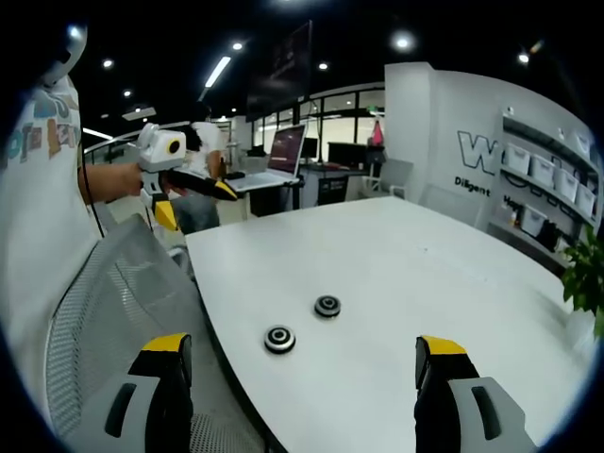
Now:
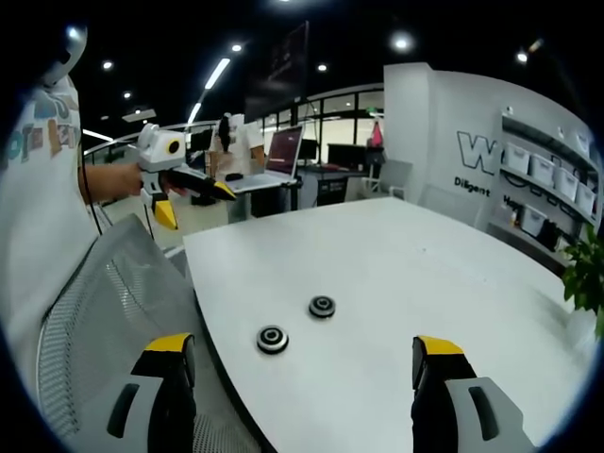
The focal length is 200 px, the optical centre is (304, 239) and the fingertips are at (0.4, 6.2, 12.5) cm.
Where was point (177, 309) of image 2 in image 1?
[180, 308]
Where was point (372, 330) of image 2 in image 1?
[376, 330]
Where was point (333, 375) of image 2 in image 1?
[339, 374]
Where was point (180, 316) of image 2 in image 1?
[182, 315]
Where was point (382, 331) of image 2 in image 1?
[386, 331]
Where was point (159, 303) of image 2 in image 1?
[161, 302]
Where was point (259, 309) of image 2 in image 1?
[263, 309]
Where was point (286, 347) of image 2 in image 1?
[293, 347]
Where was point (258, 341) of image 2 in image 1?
[265, 340]
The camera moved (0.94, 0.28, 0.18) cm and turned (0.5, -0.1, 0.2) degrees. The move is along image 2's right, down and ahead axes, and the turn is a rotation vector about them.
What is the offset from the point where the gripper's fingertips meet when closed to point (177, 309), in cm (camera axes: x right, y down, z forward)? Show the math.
Match in image 1: (180, 308)
Lens distortion: too large to triangulate
Estimated depth ≈ 25.6 cm
Right of the camera ≈ -20.0 cm
Down from the camera ≈ 10.9 cm
From the fingertips = (right, down, depth) − fingertips = (-20.0, 10.9, 25.6) − (0.4, 6.2, 12.5) = (-20.4, 4.7, 13.1) cm
Is that point where the fingertips would close? no
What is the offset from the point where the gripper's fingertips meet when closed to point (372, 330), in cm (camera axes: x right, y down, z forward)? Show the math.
Match in image 1: (376, 330)
Lens distortion: too large to triangulate
Estimated depth ≈ 28.1 cm
Right of the camera ≈ 10.8 cm
Down from the camera ≈ 14.5 cm
From the fingertips = (right, down, depth) − fingertips = (10.8, 14.5, 28.1) − (0.4, 6.2, 12.5) = (10.4, 8.3, 15.6) cm
Is that point where the fingertips would close? no
